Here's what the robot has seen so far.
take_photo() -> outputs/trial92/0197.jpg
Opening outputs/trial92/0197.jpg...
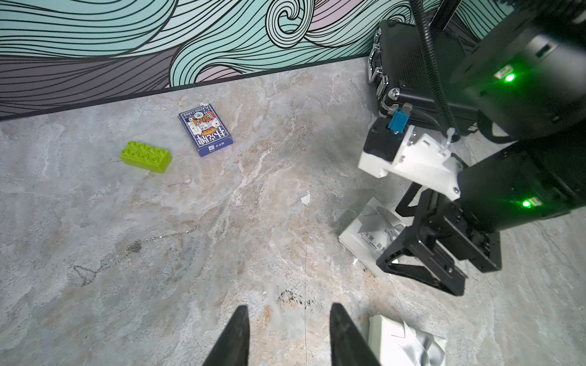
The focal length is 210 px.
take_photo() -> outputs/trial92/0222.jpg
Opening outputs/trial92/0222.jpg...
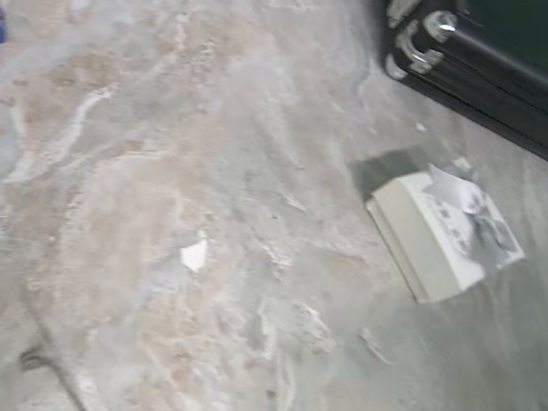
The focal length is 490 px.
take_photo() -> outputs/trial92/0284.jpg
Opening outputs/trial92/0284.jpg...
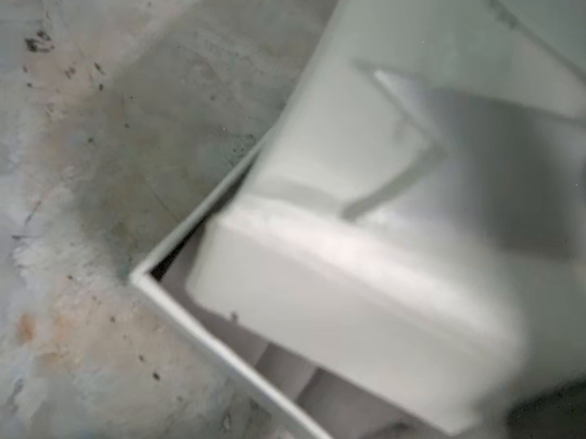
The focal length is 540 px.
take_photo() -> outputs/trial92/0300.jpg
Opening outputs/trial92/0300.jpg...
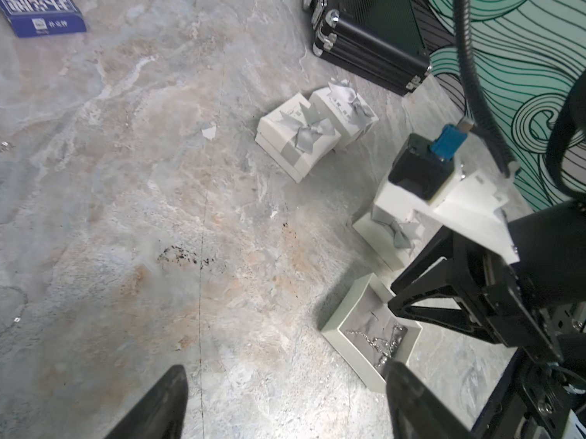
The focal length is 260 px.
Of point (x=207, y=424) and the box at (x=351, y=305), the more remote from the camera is the box at (x=351, y=305).
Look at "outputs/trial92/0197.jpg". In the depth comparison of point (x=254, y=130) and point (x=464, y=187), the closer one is point (x=464, y=187).
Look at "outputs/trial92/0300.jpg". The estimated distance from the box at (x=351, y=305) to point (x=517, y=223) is 5.7 inches.
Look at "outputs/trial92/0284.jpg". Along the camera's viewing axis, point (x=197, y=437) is 4.4 inches out.
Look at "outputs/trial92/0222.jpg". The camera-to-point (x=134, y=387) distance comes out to 9.1 inches.
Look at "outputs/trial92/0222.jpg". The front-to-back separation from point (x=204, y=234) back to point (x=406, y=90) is 6.6 inches.
